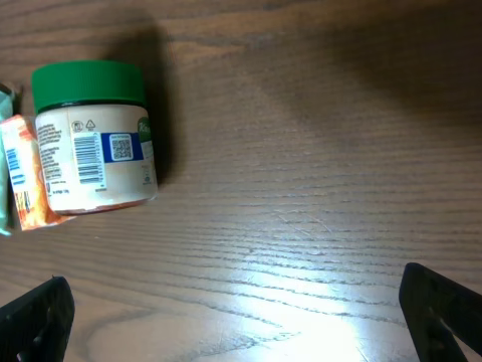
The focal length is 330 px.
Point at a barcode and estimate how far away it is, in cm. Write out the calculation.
Pixel: (86, 142)
Opposite edges: (86, 134), (91, 183)
Size in pixels = √((91 - 86)² + (183 - 134)²) = 49 px
Real size ≈ 2.7 cm
Distance from the camera = focal length × real size / size in pixels = 330 × 2.7 / 49 = 18.2 cm
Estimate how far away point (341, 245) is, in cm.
19.5
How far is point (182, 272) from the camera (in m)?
0.238
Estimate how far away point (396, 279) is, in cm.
18.6
